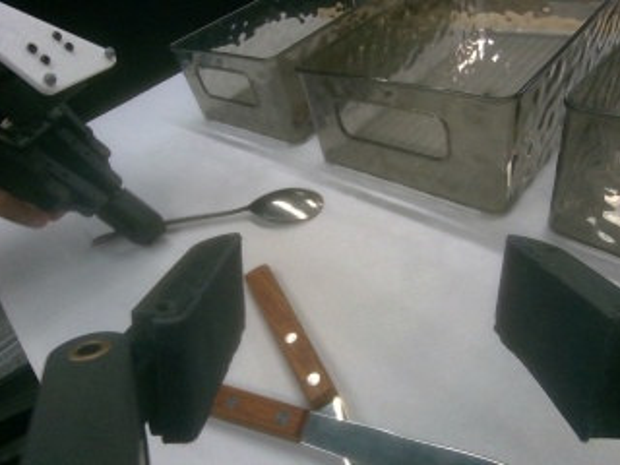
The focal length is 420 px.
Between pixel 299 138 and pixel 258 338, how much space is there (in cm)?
19.2

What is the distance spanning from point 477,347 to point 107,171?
25.8cm

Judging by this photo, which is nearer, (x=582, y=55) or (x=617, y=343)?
(x=617, y=343)

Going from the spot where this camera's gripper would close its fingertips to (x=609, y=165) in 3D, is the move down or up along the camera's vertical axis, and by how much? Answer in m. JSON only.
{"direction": "up", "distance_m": 0.036}

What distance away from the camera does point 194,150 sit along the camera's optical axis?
0.404 meters

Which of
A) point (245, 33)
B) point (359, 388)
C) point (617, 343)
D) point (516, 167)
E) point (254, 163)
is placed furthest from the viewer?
point (245, 33)

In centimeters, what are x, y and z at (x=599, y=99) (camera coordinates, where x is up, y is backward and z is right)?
(6.7, -20.4, 14.6)

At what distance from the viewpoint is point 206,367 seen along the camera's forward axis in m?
0.077

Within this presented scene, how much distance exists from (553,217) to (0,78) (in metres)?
0.295

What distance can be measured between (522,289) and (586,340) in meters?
0.020

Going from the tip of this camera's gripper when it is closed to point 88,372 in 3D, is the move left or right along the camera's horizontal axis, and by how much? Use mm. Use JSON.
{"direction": "left", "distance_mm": 46}

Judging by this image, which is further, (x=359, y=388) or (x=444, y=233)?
(x=444, y=233)

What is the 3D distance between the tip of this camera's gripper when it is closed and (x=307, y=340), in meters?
0.106

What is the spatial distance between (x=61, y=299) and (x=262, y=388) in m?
0.174

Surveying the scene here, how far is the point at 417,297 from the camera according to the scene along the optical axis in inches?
8.61

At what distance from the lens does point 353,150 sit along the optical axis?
0.978 feet

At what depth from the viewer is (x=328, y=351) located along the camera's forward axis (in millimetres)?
210

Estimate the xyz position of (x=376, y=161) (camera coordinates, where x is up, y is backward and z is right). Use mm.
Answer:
(49, -289, 46)

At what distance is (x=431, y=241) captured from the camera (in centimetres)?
24.5

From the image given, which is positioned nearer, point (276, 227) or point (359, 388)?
point (359, 388)

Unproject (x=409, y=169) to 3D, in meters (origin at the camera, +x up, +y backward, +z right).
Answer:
(0.041, -0.270, 0.065)

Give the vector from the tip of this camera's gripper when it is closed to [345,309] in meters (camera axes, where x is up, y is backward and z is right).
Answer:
(-0.035, -0.115, 0.005)

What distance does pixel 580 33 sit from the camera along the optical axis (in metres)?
0.222

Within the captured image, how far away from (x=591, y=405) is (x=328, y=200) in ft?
0.780

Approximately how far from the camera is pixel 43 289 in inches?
12.07

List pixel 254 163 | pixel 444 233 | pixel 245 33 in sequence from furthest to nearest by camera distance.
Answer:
pixel 245 33 → pixel 254 163 → pixel 444 233

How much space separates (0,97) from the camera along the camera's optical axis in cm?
22.8
